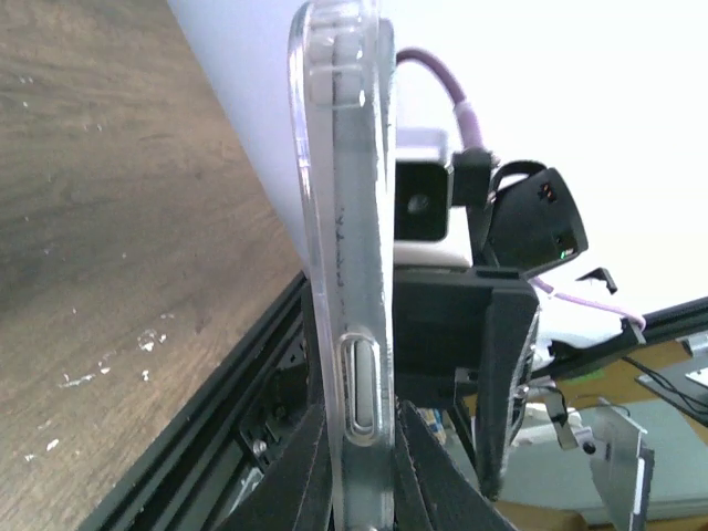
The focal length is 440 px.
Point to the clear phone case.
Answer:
(349,278)

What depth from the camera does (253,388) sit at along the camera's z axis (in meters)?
0.492

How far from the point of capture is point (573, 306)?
15.87 inches

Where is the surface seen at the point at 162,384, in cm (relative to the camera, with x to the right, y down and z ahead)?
(-17.4, 10.2, 38.1)

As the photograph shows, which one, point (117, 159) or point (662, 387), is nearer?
point (117, 159)

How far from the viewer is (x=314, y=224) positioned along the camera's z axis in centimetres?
6.6

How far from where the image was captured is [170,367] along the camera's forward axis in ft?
1.304

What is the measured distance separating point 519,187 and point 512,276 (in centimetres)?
8.2

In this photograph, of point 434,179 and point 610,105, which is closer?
point 434,179

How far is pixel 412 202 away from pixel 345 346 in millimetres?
108

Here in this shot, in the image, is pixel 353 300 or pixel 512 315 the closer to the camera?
pixel 353 300

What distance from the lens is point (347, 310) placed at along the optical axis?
7.1 centimetres

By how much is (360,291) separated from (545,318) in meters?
0.375

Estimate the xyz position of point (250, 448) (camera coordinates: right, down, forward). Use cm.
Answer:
(-11.0, 18.3, 44.0)

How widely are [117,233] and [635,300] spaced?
2.562 ft

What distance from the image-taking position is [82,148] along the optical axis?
0.395 meters

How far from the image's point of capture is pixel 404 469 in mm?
65

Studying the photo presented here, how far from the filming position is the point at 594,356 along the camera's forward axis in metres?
0.466
